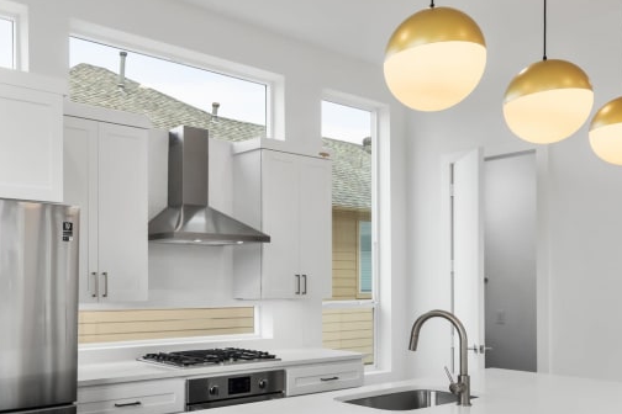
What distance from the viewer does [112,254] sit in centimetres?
349

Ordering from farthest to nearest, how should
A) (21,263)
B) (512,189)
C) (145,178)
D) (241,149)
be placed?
(512,189), (241,149), (145,178), (21,263)

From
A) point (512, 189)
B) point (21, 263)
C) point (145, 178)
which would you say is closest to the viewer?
point (21, 263)

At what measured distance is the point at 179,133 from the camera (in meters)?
4.07

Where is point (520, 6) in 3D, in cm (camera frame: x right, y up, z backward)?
(129, 126, -476)

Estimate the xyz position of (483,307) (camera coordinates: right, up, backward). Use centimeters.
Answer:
(114, -70, -482)

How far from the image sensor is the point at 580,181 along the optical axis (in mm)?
5020

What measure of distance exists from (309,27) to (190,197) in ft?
5.30

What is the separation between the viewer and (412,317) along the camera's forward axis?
578 cm

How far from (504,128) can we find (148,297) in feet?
9.97

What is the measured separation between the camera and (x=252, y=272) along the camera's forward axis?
4368 mm

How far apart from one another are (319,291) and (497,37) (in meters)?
2.29

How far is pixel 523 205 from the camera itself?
17.1 ft

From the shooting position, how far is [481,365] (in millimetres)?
4724

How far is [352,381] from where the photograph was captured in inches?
175

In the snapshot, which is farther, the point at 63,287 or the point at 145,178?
the point at 145,178

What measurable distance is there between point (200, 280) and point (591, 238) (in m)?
2.65

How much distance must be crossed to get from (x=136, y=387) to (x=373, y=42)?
322cm

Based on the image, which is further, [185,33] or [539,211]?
[539,211]

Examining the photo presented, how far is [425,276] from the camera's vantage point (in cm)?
574

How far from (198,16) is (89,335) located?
7.08 ft

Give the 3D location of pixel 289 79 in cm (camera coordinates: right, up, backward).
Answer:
(-18, 91, -503)

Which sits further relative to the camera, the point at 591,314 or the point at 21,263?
the point at 591,314
